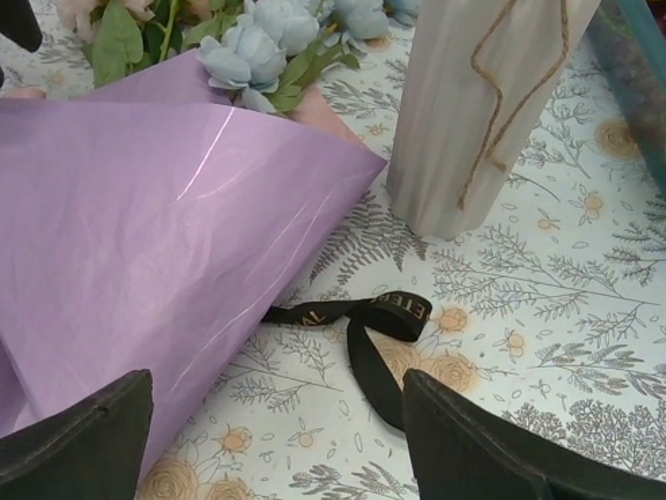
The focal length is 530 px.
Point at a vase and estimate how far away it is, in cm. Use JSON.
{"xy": [493, 45], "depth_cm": 23.3}
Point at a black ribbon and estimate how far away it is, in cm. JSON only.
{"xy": [397, 315], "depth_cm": 34.8}
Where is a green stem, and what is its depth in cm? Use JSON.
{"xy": [173, 14], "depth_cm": 45.4}
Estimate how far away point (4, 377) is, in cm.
33.6
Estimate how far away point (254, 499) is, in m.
0.34
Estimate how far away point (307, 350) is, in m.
0.38
